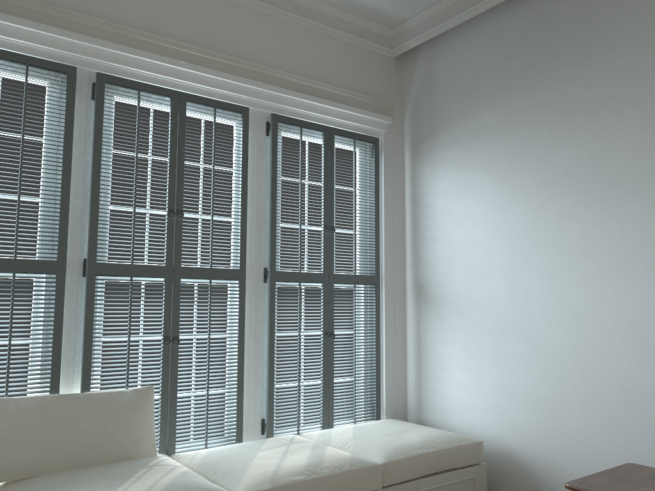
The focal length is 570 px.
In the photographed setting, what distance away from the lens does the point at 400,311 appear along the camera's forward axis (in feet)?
13.0

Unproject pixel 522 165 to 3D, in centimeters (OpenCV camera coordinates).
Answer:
(113, -46, 328)

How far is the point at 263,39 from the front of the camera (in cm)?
349

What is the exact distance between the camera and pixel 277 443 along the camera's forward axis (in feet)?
9.76

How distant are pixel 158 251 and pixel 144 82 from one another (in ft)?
2.94

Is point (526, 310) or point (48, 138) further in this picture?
point (526, 310)

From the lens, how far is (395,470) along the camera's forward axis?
2.80m

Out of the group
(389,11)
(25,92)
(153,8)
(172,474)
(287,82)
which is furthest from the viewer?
(389,11)

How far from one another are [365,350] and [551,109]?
73.0 inches

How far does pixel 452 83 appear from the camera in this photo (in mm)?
3757

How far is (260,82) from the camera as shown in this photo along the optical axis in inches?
135

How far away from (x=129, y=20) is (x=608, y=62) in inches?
98.4

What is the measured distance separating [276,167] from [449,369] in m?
1.68

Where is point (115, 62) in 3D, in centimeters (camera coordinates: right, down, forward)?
(-110, -95, 293)

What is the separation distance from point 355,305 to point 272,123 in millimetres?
1276

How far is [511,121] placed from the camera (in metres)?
3.36

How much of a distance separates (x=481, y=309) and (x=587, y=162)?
104 centimetres

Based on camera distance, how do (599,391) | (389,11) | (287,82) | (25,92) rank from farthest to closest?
(389,11), (287,82), (599,391), (25,92)

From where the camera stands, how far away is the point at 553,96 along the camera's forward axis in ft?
10.3

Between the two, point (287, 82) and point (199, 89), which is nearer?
point (199, 89)

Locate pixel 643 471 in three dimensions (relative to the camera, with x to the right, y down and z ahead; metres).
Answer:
(1.37, 0.98, 2.45)

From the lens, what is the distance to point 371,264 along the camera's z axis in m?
3.83

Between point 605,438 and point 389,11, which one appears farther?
point 389,11
